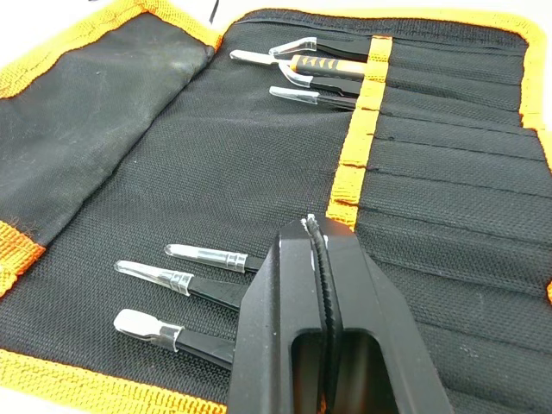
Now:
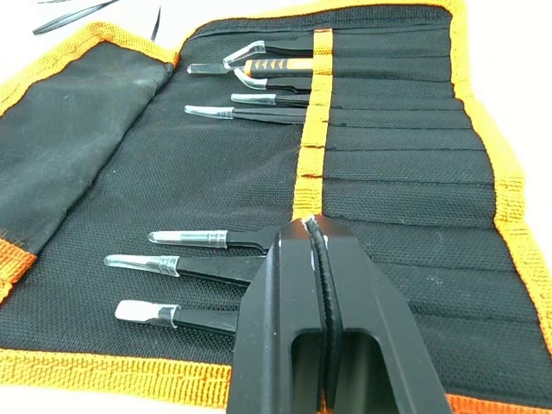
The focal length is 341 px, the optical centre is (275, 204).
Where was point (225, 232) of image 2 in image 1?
[245, 256]
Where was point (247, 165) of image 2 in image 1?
[277, 177]
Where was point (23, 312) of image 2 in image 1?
[25, 307]
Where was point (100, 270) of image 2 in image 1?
[108, 274]
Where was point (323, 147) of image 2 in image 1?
[363, 168]
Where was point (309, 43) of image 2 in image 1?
[364, 48]
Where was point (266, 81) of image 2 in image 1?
[311, 79]
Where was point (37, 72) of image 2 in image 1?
[72, 39]
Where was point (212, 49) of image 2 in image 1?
[259, 38]
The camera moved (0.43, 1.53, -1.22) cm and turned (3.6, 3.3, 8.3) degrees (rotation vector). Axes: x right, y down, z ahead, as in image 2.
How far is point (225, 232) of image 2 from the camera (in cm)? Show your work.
Same point in image 1: (245, 256)
Lens distortion: small
Corrected for the turn = (245, 256) rotated by (-3.6, -3.3, -8.3) degrees = (234, 284)
Parallax in y = 284 - 232 = 52 px
Pixels from centre = 284 - 204 = 80 px
Depth = (focal length * move down - pixels from centre * move ahead) / parallax = (341 * 1.53 - 80 * (-1.22)) / 52 = (521.73 - (-97.6)) / 52 = 619.33 / 52 = 11.9 cm
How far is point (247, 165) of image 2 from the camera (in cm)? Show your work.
Same point in image 1: (277, 177)
Lens distortion: small
Corrected for the turn = (277, 177) rotated by (-3.6, -3.3, -8.3) degrees = (255, 200)
Parallax in y = 200 - 165 = 35 px
Pixels from centre = 200 - 204 = -4 px
Depth = (focal length * move down - pixels from centre * move ahead) / parallax = (341 * 1.53 - (-4) * (-1.22)) / 35 = (521.73 - 4.88) / 35 = 516.85 / 35 = 14.8 cm
